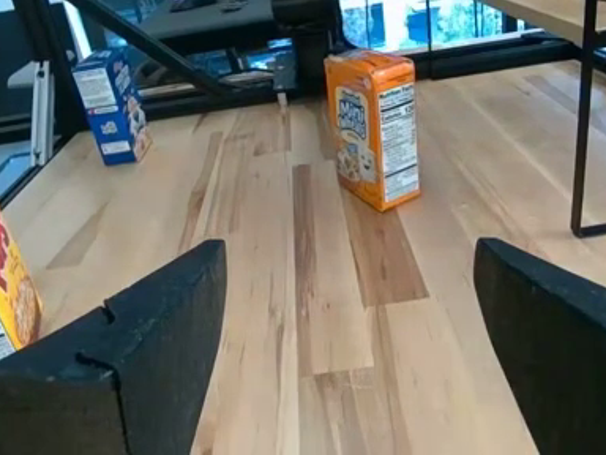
Is the blue cereal box at 111,98 more than 10 cm wide?
A) No
B) Yes
=> A
Holding the camera still, in which sideways direction must the blue cereal box at 111,98 be moved to be centred in the image?
A) left
B) right
=> B
